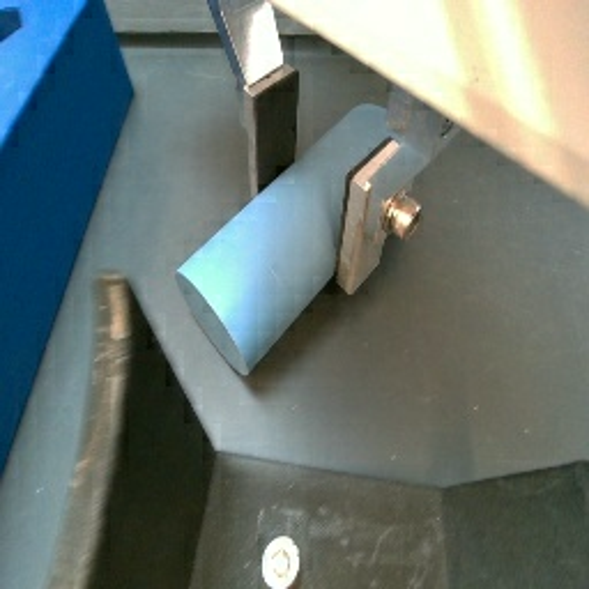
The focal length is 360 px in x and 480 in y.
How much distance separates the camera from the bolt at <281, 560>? 96 millimetres
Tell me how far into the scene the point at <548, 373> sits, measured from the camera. 128 millimetres
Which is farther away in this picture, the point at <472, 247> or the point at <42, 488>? the point at <472, 247>
